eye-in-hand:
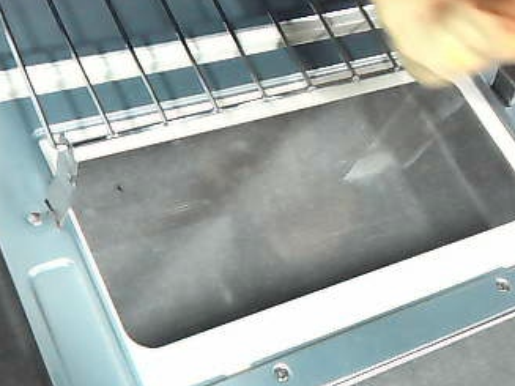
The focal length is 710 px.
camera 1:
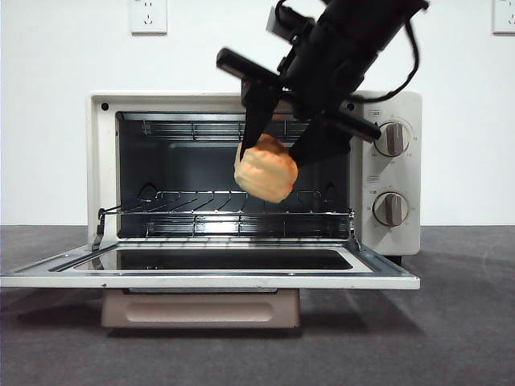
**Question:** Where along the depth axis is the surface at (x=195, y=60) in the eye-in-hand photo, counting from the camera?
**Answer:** 35.0 cm

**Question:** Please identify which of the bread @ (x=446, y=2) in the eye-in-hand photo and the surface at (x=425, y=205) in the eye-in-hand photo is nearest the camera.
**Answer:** the bread @ (x=446, y=2) in the eye-in-hand photo

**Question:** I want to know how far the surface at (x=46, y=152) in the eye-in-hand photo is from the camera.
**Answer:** 29.3 cm

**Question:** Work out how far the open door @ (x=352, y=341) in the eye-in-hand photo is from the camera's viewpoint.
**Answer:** 29.2 cm

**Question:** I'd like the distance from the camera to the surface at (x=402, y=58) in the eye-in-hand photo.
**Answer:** 31.6 cm

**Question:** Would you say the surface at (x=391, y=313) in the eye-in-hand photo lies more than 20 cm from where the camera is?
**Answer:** yep

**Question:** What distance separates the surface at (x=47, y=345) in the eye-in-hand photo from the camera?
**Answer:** 24.9 cm

